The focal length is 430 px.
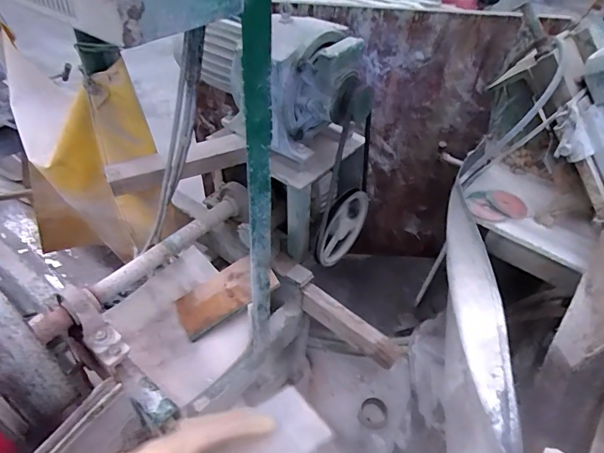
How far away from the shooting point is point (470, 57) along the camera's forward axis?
1133 mm

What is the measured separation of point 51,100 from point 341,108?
71.1cm

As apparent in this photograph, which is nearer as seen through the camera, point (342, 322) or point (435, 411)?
point (342, 322)

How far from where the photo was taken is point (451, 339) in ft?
3.32

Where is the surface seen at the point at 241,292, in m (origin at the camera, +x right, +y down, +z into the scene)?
(-0.145, 0.158, 1.020)

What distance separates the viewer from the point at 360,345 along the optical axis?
1.00m

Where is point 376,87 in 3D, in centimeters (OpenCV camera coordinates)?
(20.8, -38.8, 120.8)

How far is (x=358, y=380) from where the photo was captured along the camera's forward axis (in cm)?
137.0

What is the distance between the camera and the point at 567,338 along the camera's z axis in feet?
2.67

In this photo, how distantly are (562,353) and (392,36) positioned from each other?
80.8cm

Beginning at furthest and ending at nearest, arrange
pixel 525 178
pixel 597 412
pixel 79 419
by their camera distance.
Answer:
pixel 525 178 > pixel 597 412 > pixel 79 419

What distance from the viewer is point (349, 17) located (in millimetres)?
1040

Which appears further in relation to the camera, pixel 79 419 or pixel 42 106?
pixel 42 106

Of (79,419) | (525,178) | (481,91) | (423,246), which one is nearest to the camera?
(79,419)

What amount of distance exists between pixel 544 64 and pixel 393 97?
1.653ft

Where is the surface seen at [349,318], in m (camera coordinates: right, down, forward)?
(0.114, 0.222, 1.027)

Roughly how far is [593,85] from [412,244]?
102.5 cm

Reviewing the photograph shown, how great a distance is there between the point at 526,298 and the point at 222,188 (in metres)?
1.07

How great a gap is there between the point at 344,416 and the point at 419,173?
32.07 inches

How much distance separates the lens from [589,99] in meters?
0.76

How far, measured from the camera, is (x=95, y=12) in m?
0.41

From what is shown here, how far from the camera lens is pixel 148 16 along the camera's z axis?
0.40 m

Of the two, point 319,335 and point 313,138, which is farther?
point 319,335
